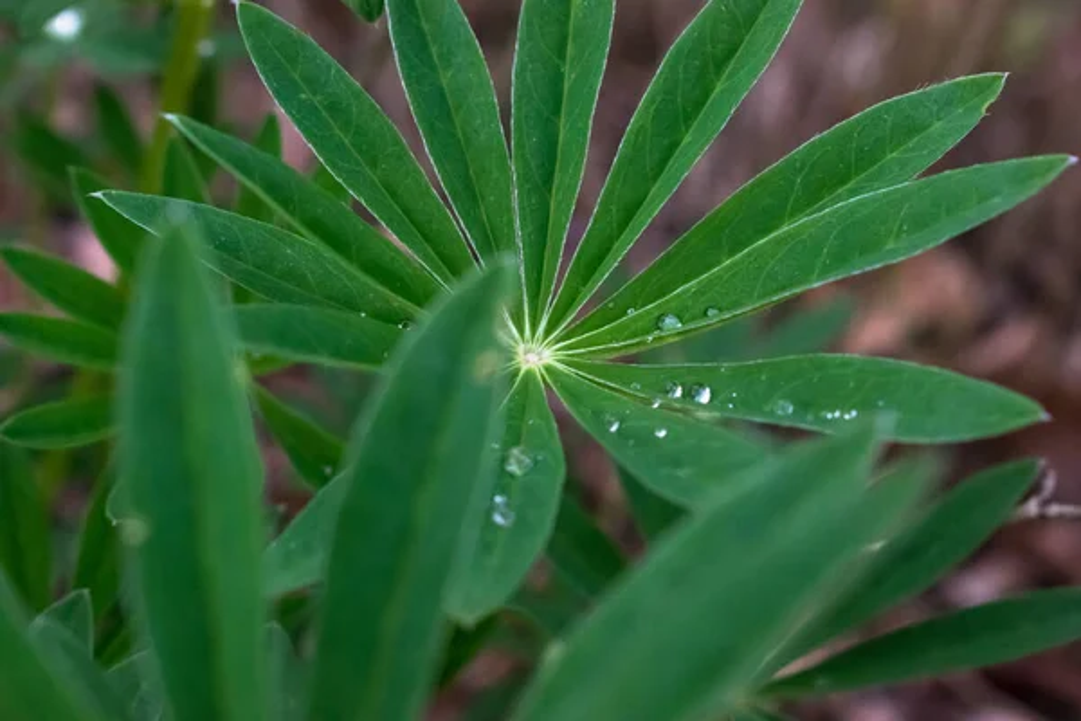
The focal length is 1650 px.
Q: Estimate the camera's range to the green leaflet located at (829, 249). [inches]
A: 7.3 inches.
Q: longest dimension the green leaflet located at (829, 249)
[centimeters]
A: 6.0 centimeters.
